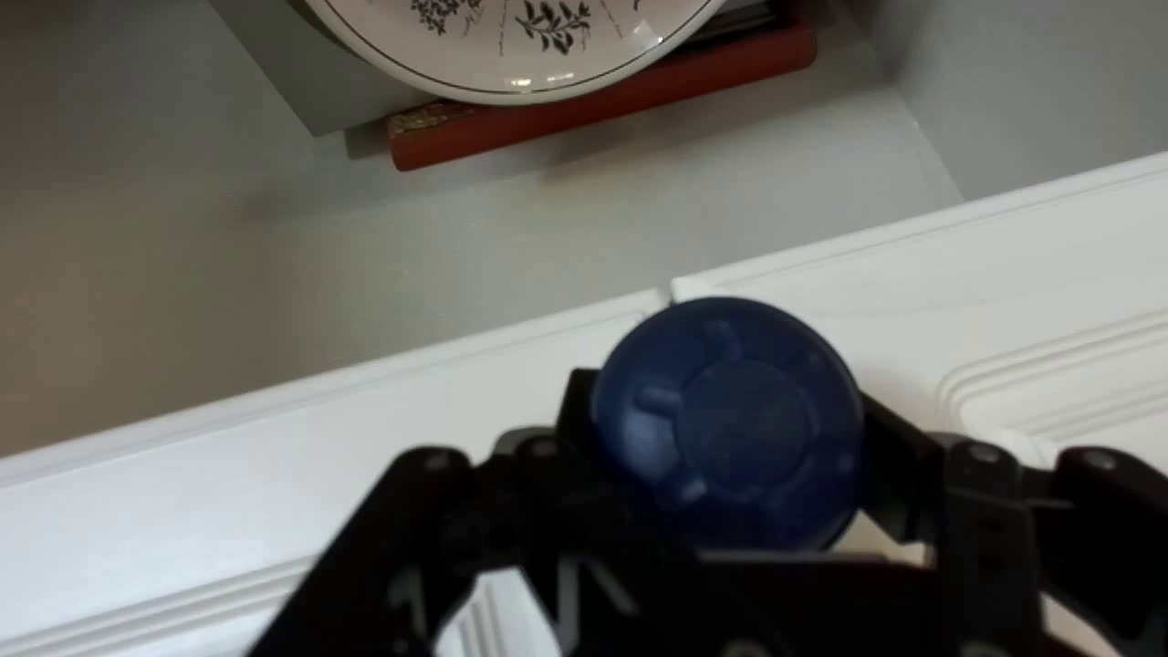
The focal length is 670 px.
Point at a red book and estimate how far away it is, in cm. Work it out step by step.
Location: (443, 130)
Edge pixels: (390, 144), (813, 33)
Span in the image = √((813 − 390)² + (144 − 33)²) = 437 px
Real span ≈ 43.5 cm
Depth = focal length × real span ÷ span in the image = 670 × 43.5 ÷ 437 = 66.7 cm
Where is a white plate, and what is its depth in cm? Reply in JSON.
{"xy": [484, 51], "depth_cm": 53.5}
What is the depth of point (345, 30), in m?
0.452
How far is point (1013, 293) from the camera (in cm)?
22.2
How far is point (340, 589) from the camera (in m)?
0.086
